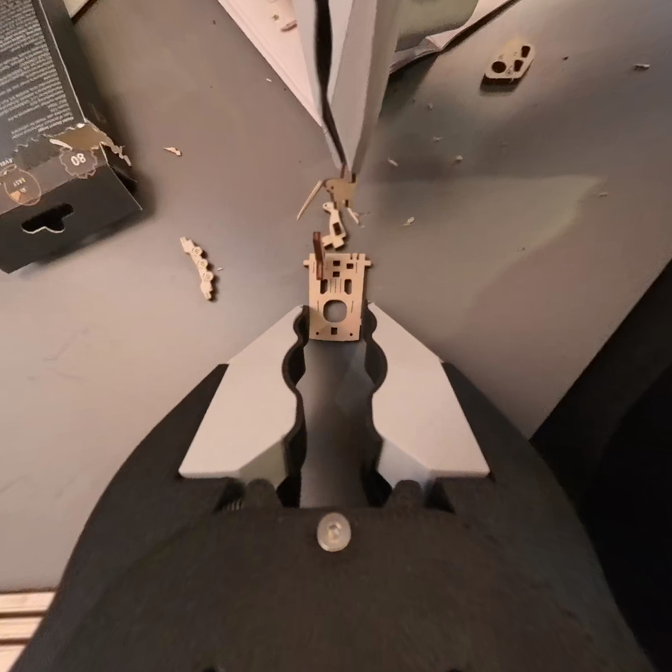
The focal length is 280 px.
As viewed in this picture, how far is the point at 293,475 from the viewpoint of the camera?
5.70 inches

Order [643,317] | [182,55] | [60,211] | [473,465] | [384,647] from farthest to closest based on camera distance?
[182,55] → [60,211] → [643,317] → [473,465] → [384,647]

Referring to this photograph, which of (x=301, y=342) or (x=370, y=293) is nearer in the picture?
(x=301, y=342)

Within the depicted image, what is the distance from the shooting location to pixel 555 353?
0.467 feet

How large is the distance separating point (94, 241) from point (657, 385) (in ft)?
1.036

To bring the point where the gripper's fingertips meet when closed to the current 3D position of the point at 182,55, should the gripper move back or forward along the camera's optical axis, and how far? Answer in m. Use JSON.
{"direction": "forward", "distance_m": 0.034}

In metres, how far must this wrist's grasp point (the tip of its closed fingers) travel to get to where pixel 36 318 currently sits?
0.183

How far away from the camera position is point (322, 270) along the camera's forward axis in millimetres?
150

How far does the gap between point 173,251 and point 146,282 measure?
2.5 centimetres

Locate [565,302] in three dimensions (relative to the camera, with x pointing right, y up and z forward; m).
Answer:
(0.118, 0.017, 0.145)

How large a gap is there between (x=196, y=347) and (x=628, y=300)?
228 mm

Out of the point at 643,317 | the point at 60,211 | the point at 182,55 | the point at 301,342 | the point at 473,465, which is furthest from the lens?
the point at 182,55

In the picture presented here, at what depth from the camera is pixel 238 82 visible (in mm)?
180

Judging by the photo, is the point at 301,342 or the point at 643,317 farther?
the point at 643,317

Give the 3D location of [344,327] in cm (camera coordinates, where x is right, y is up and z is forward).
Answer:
(0.4, 0.4, 15.0)

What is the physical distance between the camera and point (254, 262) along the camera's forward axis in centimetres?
16.3

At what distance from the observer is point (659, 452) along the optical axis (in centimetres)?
12.4

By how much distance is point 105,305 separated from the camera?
0.168 meters

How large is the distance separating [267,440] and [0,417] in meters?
0.204

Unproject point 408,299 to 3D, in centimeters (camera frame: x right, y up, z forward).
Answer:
(4.0, 2.0, 15.3)

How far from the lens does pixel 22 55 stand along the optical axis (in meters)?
0.160

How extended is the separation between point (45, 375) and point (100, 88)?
0.190m

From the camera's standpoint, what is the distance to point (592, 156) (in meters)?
0.153

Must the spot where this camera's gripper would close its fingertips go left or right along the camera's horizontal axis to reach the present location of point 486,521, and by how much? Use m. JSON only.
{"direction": "right", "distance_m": 0.029}

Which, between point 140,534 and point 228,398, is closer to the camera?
point 140,534

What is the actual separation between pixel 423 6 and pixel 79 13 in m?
0.261

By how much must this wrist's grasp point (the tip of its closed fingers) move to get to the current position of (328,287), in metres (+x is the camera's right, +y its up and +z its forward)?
(-0.004, 0.011, 0.001)
